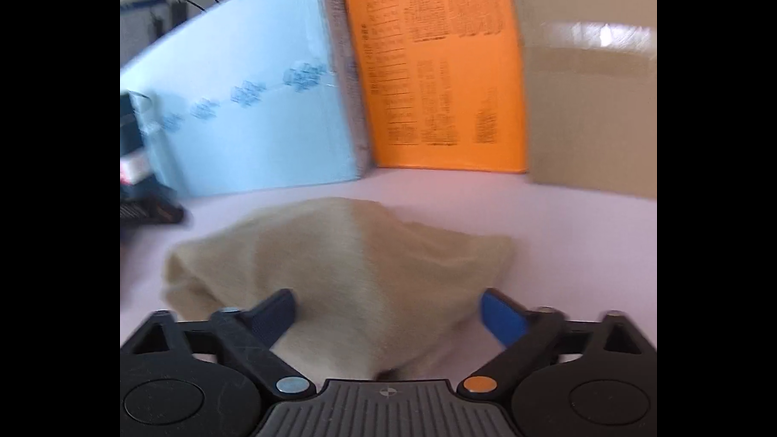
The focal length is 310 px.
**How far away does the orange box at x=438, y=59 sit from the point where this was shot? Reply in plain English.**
Estimated at 32.1 centimeters.

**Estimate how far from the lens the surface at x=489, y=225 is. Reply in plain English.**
I'd estimate 26.3 centimeters.

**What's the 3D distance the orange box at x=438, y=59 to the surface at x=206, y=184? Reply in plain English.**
My estimate is 40.1 centimeters.

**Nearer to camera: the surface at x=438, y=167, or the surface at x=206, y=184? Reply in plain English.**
The closer one is the surface at x=438, y=167.

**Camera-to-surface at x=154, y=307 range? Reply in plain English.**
Close to 23.3 centimeters.

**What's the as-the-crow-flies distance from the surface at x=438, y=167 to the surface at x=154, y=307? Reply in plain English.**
Just about 35.6 centimeters.

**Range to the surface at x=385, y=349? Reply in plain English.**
That's 12.8 centimeters.

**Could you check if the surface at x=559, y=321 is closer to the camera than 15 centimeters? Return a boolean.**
True

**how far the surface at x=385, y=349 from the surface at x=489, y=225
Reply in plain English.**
The distance is about 16.9 centimeters.

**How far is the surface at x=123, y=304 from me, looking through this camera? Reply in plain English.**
Around 24.2 centimeters.

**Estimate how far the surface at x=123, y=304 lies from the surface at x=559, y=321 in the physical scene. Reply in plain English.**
Best guess: 37.3 centimeters.

